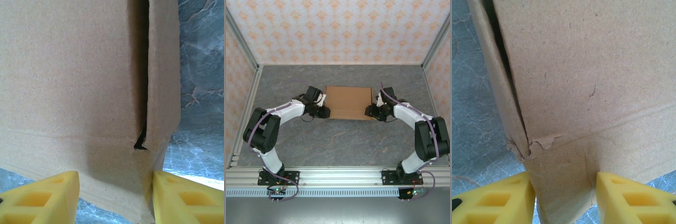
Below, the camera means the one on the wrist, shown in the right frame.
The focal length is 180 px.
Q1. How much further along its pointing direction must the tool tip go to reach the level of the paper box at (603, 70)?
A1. Along where the gripper points, the separation between its tips and the paper box at (603, 70) is 1.4 cm.

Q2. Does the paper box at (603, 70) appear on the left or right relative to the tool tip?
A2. In this image, the paper box at (603, 70) sits on the gripper's right.

